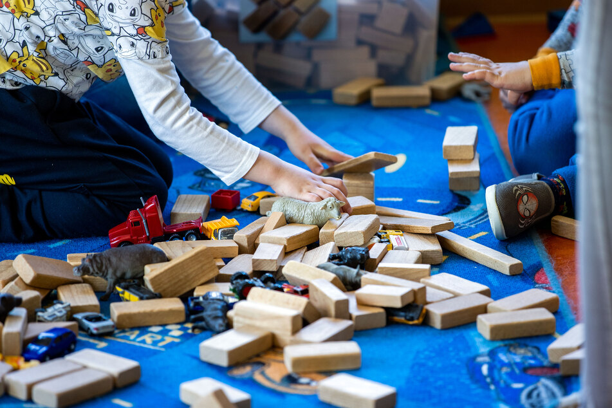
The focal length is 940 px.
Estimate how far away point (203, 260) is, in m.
1.18
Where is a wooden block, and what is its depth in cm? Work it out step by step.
Pixel: (479, 253)
Opposite edges: (436, 234), (522, 271)
Size in the image = √((522 - 436)² + (271 - 234)²) = 94 px
Real size ≈ 12.4 cm
Depth = focal length × real size / size in the image = 940 × 12.4 / 94 = 124.0 cm
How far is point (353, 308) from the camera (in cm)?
110.8
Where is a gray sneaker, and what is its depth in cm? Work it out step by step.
Pixel: (517, 205)
Opposite edges: (489, 219), (550, 188)
Size in the image = √((550 - 489)² + (219 - 188)²) = 68 px
Real size ≈ 9.5 cm
Depth = focal length × real size / size in the image = 940 × 9.5 / 68 = 131.3 cm
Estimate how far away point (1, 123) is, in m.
1.33
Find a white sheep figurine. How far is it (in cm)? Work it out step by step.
Pixel: (307, 210)
Opposite edges: (266, 213), (340, 212)
Size in the image = √((340 - 266)² + (213 - 212)²) = 74 px
Real size ≈ 10.3 cm
Depth = focal length × real size / size in the image = 940 × 10.3 / 74 = 130.8 cm
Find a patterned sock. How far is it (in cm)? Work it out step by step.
Pixel: (560, 195)
Opposite edges: (553, 174), (567, 215)
Size in the image = √((567 - 553)² + (215 - 174)²) = 43 px
Real size ≈ 6.1 cm
Depth = focal length × real size / size in the image = 940 × 6.1 / 43 = 133.3 cm
